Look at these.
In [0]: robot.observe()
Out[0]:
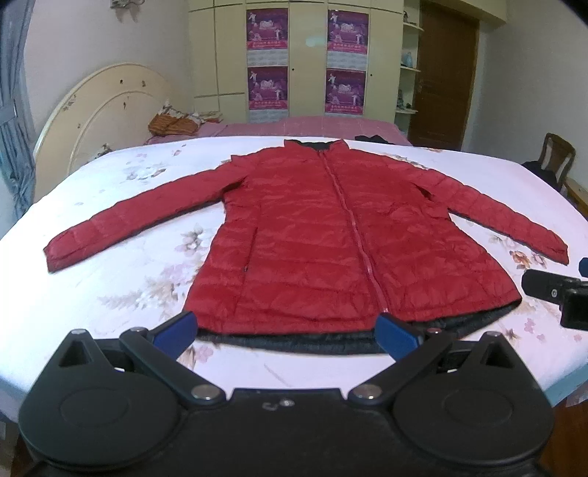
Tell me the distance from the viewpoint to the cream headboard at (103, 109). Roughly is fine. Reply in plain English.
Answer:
The camera's distance to the cream headboard at (103, 109) comes out to 1167 millimetres.
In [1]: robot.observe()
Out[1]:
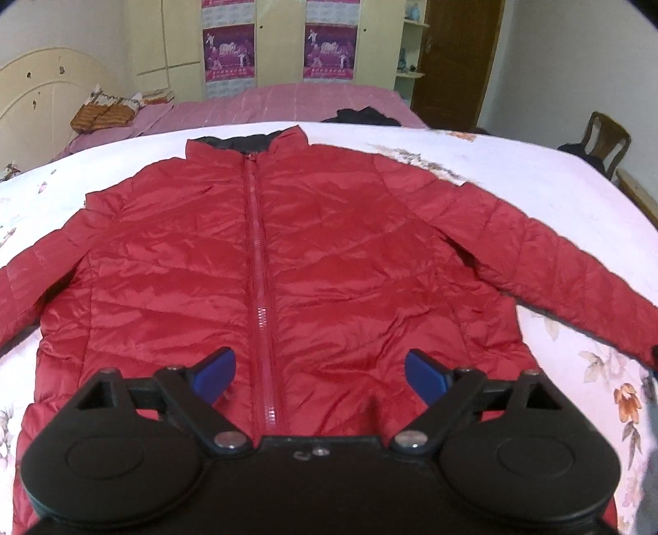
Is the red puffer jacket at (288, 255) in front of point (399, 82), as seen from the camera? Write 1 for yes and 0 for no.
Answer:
1
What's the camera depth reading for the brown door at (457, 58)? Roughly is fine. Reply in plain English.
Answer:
The estimated depth of the brown door at (457, 58) from the camera is 2245 millimetres.
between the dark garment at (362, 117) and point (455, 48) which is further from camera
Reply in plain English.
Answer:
In terms of distance to the camera, between the dark garment at (362, 117) and point (455, 48) the larger belongs to point (455, 48).
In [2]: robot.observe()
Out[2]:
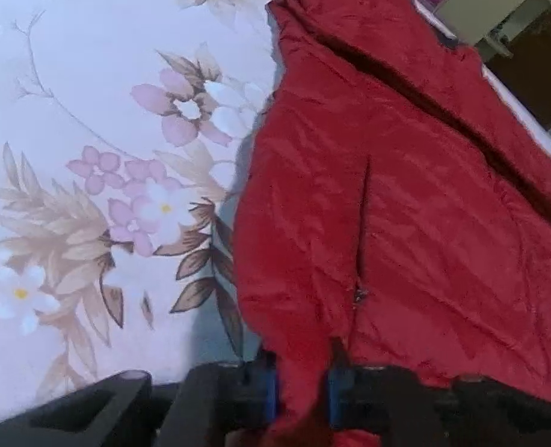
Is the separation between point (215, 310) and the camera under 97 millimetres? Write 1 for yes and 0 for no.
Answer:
0
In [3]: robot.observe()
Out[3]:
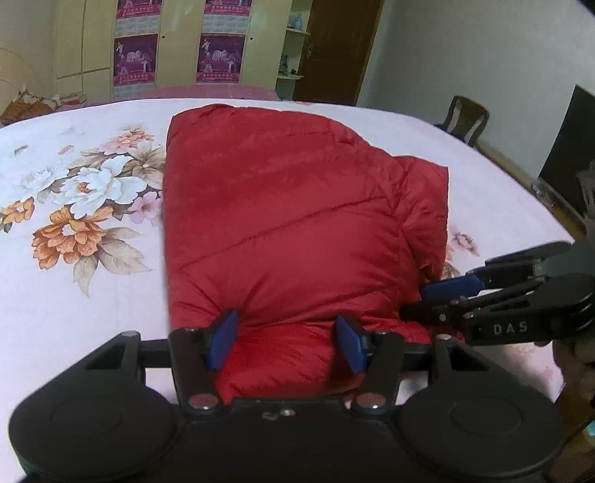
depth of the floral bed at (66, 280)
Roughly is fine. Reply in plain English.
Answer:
Looking through the camera, the floral bed at (66, 280) is about 166 millimetres away.
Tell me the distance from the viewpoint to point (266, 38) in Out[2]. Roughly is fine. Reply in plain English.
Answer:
The z-distance from the camera to point (266, 38) in Out[2] is 273 millimetres.
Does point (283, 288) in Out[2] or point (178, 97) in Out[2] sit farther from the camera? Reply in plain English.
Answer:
Of point (283, 288) in Out[2] and point (178, 97) in Out[2], the more distant from the viewpoint is point (178, 97) in Out[2].
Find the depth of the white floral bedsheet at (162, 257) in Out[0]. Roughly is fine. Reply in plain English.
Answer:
The depth of the white floral bedsheet at (162, 257) in Out[0] is 402 millimetres.
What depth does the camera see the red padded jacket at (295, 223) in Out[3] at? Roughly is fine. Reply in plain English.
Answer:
The depth of the red padded jacket at (295, 223) in Out[3] is 155 millimetres.
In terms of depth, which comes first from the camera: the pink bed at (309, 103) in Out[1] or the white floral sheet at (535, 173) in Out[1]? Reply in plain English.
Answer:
Of the pink bed at (309, 103) in Out[1] and the white floral sheet at (535, 173) in Out[1], the one in front from the camera's view is the white floral sheet.
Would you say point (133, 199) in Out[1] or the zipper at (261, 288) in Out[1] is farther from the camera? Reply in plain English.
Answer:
Of point (133, 199) in Out[1] and the zipper at (261, 288) in Out[1], the more remote from the camera is point (133, 199) in Out[1].
